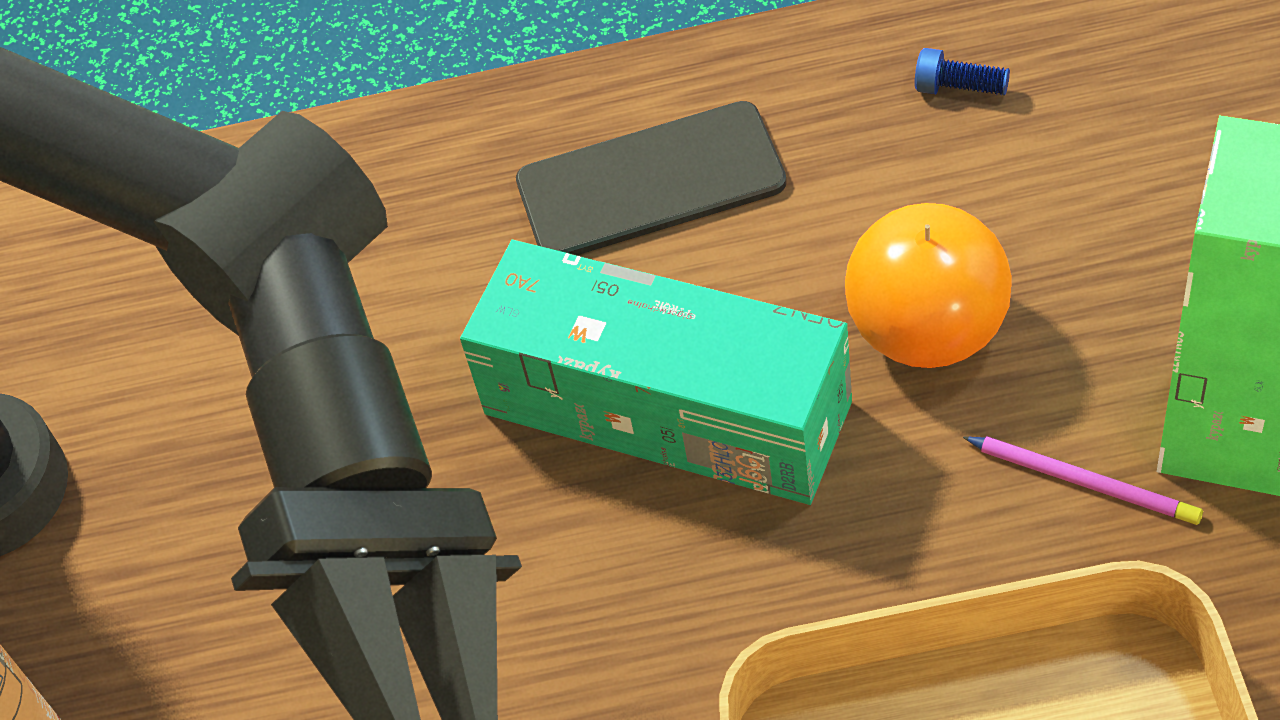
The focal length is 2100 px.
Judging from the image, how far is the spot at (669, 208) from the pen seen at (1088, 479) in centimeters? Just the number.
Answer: 27.7
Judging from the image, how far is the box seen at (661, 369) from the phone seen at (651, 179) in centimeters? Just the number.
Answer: 18.2
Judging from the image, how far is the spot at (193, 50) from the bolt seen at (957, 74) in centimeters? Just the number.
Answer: 146.9
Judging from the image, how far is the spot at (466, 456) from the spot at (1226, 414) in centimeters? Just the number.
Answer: 37.8
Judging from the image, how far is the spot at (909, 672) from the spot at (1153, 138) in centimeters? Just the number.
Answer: 35.0
